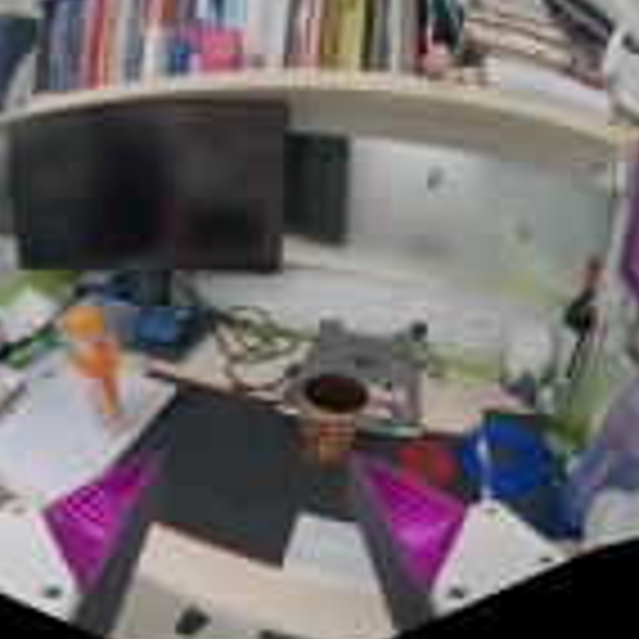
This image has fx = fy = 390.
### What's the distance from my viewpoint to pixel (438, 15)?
Estimated at 38.3 cm.

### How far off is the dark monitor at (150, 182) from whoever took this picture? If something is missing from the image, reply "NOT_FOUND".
Roughly 62.4 cm.

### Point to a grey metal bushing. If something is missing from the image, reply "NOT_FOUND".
NOT_FOUND

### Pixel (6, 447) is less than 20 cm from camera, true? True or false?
False

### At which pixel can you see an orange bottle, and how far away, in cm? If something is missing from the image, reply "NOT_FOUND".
(92, 353), 40.9 cm

